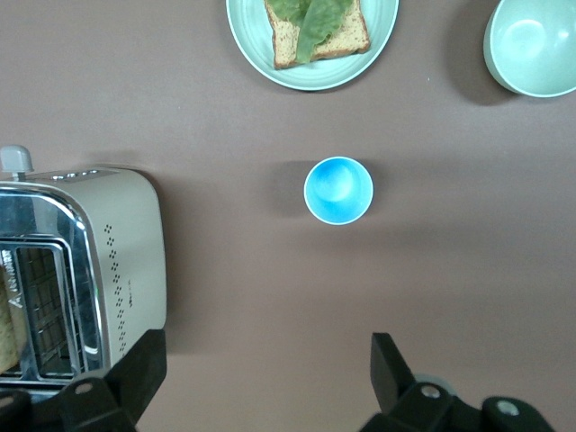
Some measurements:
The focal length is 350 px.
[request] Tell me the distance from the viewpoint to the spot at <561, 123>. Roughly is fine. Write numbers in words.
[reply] Forty-four centimetres
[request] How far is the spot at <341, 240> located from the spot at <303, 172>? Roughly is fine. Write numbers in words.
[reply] Eleven centimetres
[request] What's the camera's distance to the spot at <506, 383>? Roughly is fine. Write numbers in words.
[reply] Fifty-three centimetres
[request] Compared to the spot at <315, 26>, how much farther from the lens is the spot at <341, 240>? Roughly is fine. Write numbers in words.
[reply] Ten centimetres
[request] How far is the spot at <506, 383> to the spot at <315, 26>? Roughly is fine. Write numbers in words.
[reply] Fifty-eight centimetres
